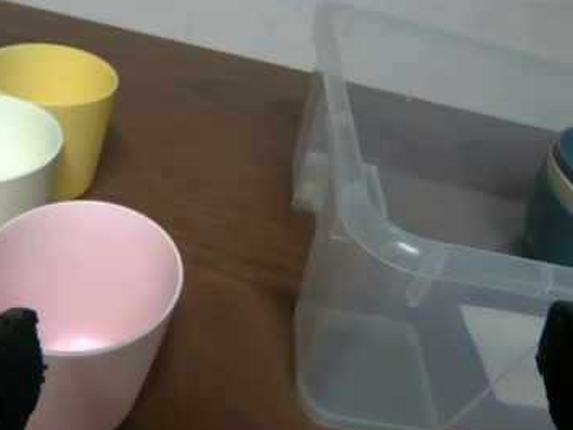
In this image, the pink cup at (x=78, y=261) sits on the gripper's left.
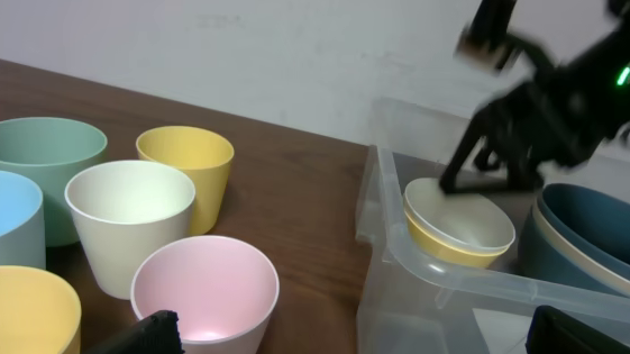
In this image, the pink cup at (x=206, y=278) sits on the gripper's left.
